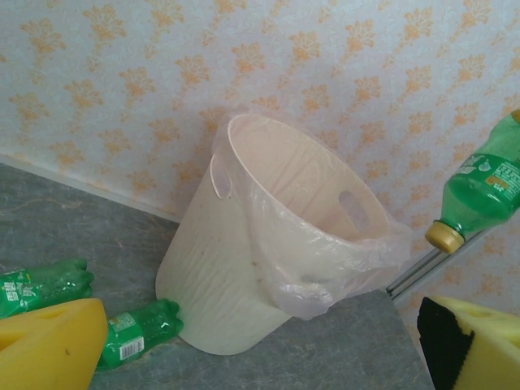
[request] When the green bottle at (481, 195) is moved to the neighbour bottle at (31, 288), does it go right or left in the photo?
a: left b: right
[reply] a
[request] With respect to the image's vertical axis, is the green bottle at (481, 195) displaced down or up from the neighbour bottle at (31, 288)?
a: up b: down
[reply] a
